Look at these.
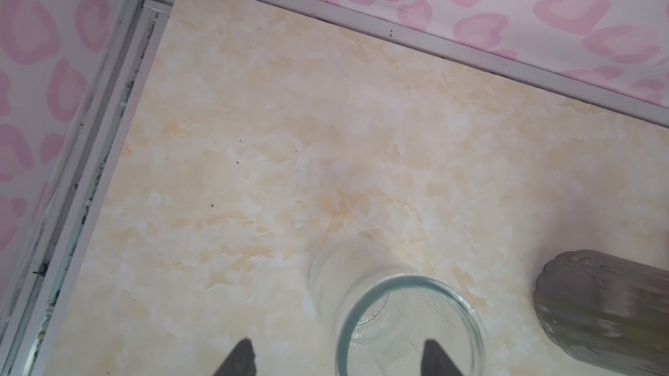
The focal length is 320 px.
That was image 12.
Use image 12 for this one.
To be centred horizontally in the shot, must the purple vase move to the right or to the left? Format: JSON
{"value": "left"}
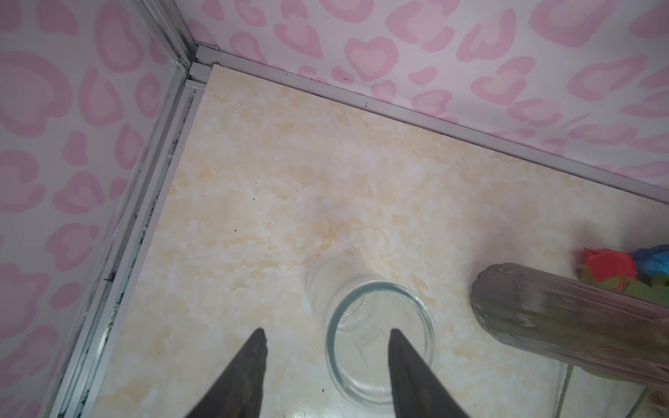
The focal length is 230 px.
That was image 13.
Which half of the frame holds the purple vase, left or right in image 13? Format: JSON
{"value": "right"}
